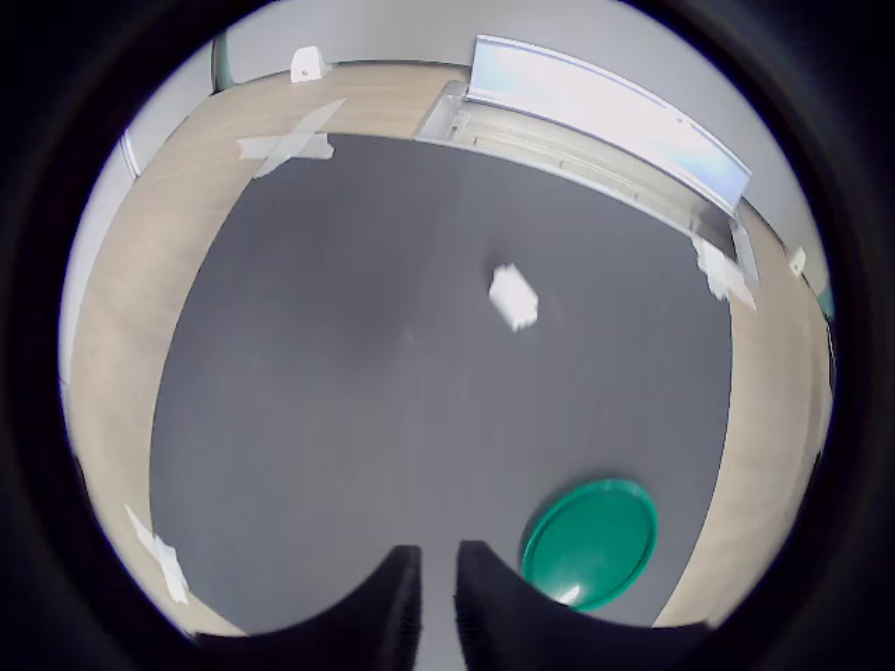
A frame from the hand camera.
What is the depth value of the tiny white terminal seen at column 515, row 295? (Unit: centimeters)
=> 19.7 centimeters
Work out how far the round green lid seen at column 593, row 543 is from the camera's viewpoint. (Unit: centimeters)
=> 17.7 centimeters
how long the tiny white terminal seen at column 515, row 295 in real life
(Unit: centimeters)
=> 3.3 centimeters
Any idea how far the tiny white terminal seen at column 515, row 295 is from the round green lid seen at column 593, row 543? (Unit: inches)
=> 5.7 inches
